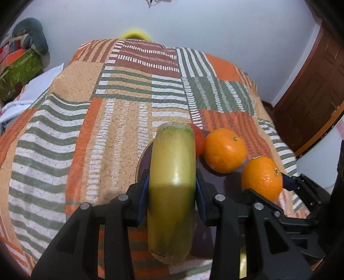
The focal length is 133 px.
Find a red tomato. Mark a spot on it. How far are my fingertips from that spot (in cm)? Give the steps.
Where the fingertips would meet: at (172, 173), depth ≈ 13.1 cm
Red tomato: at (199, 140), depth ≈ 16.8 cm
Forward = object depth - fingertip depth = 16.8 - 13.1 = 3.7 cm
Right of the fingertips ≈ 3.5 cm
Down from the fingertips ≈ -3.3 cm
Distance = √(forward² + right² + down²) = √(3.7² + 3.5² + (-3.3)²) = 6.1 cm
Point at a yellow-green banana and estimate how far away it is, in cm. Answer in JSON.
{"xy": [172, 194], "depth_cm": 8.3}
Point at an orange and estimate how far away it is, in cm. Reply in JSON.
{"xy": [225, 151], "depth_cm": 16.1}
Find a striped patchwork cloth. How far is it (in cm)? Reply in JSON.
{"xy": [86, 129], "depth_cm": 16.8}
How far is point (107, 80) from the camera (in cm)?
23.7
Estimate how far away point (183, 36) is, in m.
0.878
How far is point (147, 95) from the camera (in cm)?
25.9
